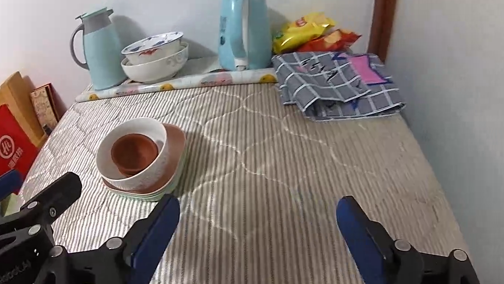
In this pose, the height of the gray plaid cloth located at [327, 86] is seven centimetres.
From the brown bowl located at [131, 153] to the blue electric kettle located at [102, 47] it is forty-two centimetres.
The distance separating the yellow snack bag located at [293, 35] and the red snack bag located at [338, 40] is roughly thirteen centimetres.
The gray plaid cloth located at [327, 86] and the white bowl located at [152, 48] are forty-one centimetres apart.
